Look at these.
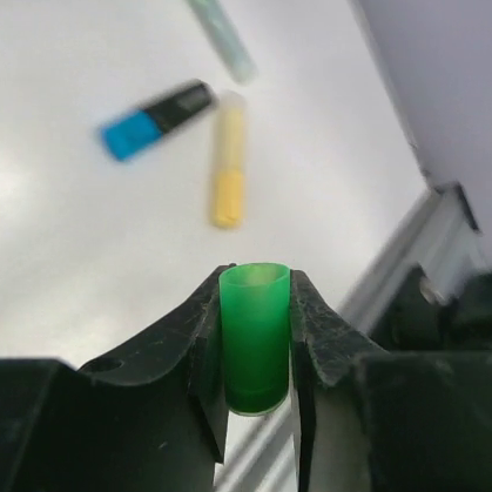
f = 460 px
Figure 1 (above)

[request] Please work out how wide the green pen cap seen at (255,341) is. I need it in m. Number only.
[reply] 0.013
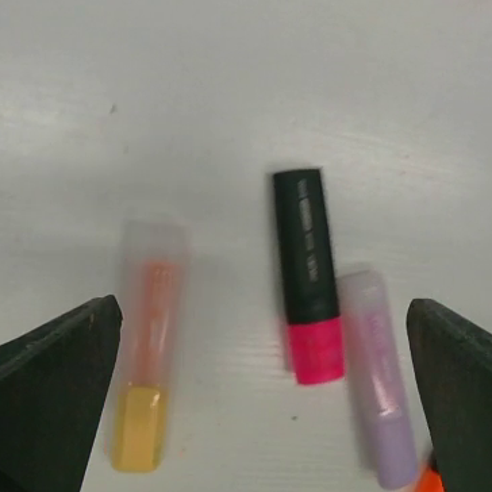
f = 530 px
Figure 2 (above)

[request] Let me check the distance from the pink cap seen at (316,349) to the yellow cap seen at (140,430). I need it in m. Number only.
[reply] 0.091
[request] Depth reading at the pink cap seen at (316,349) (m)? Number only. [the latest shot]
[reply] 0.257
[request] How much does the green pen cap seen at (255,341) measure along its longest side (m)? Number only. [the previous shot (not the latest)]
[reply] 0.041
